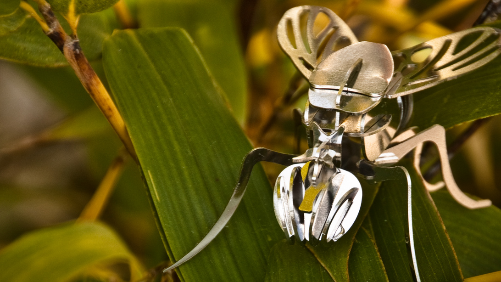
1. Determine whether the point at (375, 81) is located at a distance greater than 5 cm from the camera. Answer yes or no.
yes
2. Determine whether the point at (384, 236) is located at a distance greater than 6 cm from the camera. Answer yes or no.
yes
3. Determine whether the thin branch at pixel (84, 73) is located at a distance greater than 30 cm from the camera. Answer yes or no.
no
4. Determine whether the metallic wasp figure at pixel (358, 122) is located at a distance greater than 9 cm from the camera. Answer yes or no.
yes
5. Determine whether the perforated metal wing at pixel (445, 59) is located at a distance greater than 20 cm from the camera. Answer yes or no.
no
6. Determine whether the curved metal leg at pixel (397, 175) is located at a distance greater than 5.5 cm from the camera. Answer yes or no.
yes
